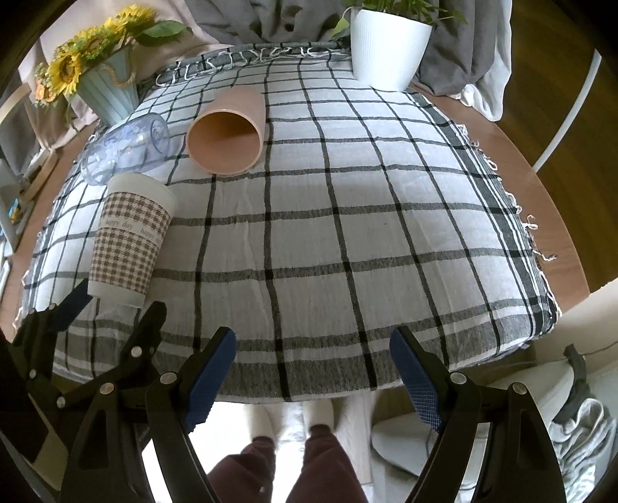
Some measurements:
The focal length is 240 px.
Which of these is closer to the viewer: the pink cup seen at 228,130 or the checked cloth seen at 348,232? The checked cloth
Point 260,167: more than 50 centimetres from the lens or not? Nope
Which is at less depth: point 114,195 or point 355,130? Point 114,195
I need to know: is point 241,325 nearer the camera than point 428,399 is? Nope
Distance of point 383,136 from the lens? Roughly 25.4 centimetres
